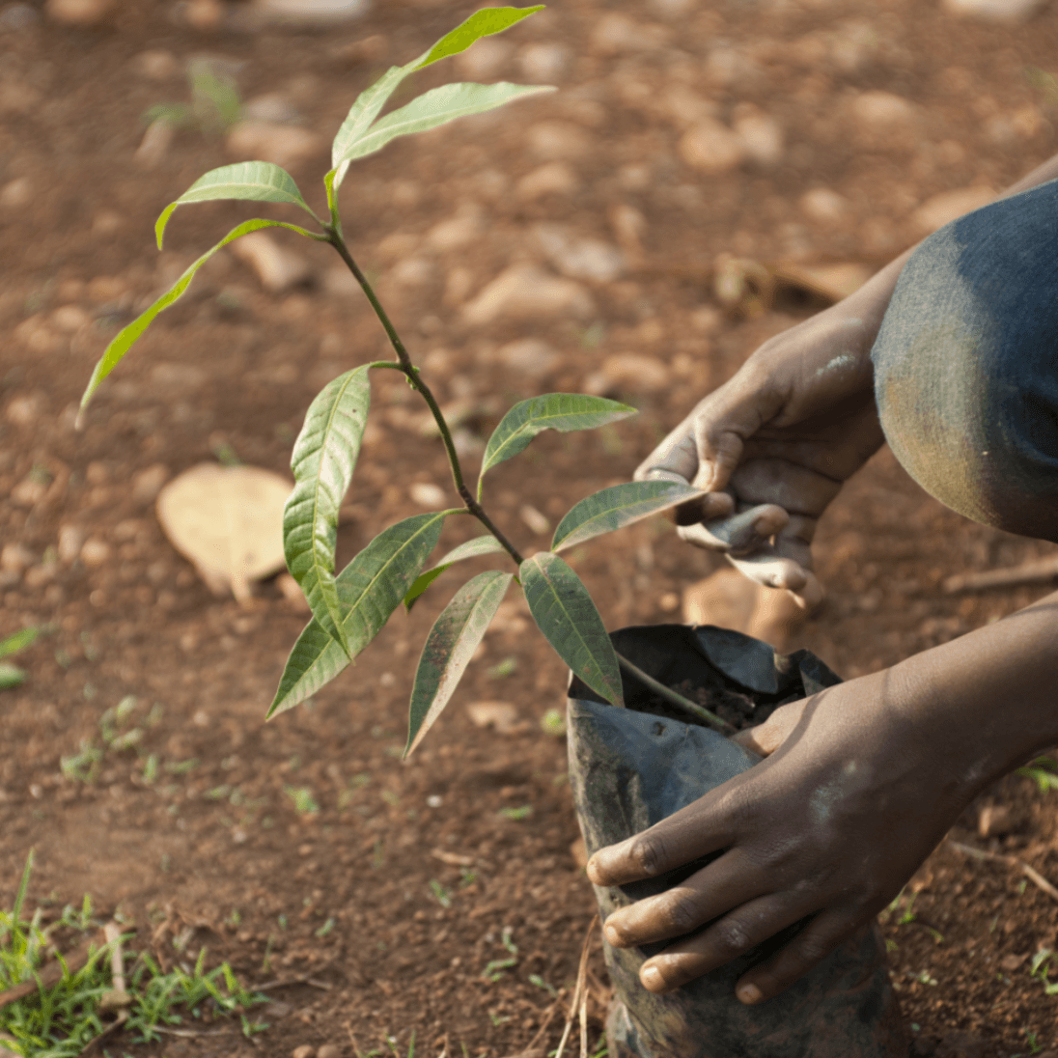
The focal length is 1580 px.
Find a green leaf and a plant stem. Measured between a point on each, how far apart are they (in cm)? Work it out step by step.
Green leaf: pixel (325, 491), depth ≈ 67.1 cm
Plant stem: pixel (461, 486), depth ≈ 76.2 cm
Offset across the image ≈ 5.4 cm
Depth offset = 76.2 - 67.1 = 9.1 cm
Distance = sqrt(offset across the image^2 + depth offset^2) = sqrt(5.4^2 + 9.1^2) = 10.6 cm
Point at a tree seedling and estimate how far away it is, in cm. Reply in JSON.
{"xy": [344, 433], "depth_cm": 68.7}
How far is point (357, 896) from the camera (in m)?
0.96
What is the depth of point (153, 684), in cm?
114.0
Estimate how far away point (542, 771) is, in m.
1.06
